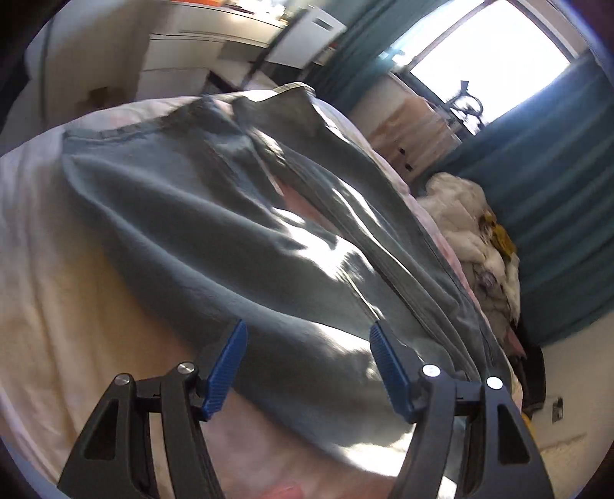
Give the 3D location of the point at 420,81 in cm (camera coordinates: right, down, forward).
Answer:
(76.4, -119.6, 108.9)

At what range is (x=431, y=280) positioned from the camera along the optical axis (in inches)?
14.61

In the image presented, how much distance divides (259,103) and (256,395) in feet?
1.248

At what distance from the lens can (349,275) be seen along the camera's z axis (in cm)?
26.3

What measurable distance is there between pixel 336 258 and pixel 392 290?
11.2cm

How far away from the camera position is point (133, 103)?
0.219m

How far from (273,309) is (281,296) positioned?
0.048 ft

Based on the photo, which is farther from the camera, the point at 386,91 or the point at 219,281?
the point at 386,91

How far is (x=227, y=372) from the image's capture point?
0.085 metres

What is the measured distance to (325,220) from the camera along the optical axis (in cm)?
30.1

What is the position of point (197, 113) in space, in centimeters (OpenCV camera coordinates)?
(-13.4, -18.3, 22.7)

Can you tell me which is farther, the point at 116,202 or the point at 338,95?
the point at 338,95

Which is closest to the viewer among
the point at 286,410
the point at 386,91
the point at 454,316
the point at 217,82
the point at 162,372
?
the point at 162,372

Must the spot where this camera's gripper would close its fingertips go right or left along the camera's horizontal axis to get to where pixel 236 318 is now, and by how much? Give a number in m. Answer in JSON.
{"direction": "left", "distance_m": 0.049}

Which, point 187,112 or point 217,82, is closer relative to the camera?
point 187,112

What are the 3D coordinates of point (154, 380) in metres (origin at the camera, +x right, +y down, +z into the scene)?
(-0.058, 0.046, 0.068)

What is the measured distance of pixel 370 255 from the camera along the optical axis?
310 millimetres

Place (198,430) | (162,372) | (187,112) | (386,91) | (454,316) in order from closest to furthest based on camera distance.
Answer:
(198,430) → (162,372) → (187,112) → (454,316) → (386,91)

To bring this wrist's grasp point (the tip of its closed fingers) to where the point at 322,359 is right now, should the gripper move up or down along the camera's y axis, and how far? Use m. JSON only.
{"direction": "down", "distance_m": 0.050}

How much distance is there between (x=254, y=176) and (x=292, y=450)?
280 millimetres

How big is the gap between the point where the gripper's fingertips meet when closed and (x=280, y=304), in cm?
6.9

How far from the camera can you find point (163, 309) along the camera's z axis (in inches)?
5.51

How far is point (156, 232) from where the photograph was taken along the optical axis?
15.8 cm

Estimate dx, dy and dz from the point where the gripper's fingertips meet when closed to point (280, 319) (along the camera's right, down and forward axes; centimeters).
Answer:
(-2.0, 1.2, 5.3)

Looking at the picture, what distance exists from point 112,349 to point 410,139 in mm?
1440

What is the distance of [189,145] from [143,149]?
0.180 ft

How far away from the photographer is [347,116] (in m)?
1.404
